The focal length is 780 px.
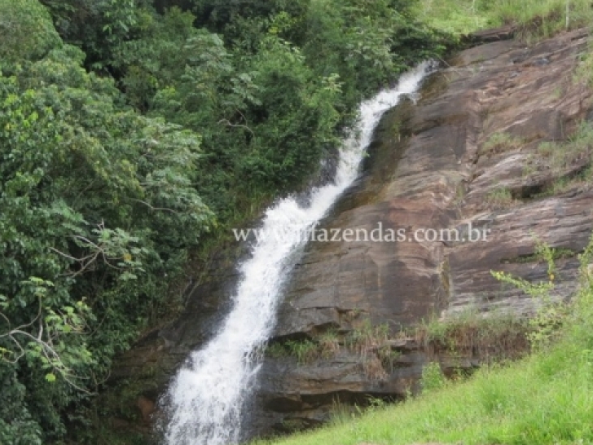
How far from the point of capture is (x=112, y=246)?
16.6 m

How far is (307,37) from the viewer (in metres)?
28.1

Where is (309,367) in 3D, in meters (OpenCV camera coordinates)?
(0.28, 3.00, 16.01)

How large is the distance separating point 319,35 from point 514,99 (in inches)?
289

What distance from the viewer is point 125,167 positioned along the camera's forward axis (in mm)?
17372

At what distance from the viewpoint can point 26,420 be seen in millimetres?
15576

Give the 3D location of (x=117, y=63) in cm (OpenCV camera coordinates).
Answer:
(-543, -484, 2429)

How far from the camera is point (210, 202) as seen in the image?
21797 millimetres

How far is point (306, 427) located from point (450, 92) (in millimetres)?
15626

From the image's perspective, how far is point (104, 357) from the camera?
17.7m

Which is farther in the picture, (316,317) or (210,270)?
(210,270)

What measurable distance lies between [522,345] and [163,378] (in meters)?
7.84

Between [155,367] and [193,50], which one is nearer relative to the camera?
[155,367]

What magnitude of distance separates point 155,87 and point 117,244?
27.5ft

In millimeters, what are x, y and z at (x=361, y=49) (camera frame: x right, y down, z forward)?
(2294, -6107, 27327)

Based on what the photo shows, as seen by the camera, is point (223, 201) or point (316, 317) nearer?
point (316, 317)

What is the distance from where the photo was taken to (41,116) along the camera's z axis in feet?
54.3

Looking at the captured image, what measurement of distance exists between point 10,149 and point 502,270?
408 inches

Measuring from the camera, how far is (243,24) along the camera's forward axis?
2748 centimetres

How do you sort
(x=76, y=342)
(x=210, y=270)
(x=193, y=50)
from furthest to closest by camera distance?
(x=193, y=50) → (x=210, y=270) → (x=76, y=342)

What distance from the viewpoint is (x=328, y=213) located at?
847 inches

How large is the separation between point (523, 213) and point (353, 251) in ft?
13.7

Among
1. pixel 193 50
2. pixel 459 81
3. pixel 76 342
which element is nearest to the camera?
pixel 76 342
